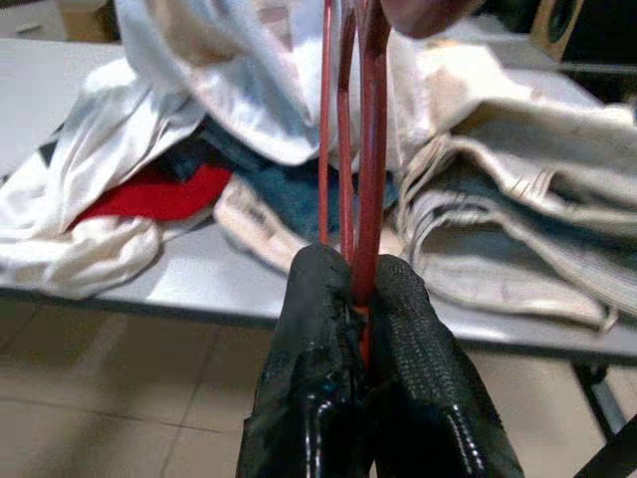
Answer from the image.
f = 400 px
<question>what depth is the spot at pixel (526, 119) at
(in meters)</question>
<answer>About 0.313 m.</answer>
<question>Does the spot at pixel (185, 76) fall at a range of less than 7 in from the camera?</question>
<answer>No.</answer>
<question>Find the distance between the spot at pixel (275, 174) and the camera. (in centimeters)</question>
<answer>About 30.0 cm.</answer>
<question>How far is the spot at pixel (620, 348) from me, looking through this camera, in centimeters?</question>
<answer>About 26.0 cm.</answer>
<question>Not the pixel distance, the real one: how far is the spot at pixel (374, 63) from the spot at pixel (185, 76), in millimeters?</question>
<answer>About 250 mm.</answer>
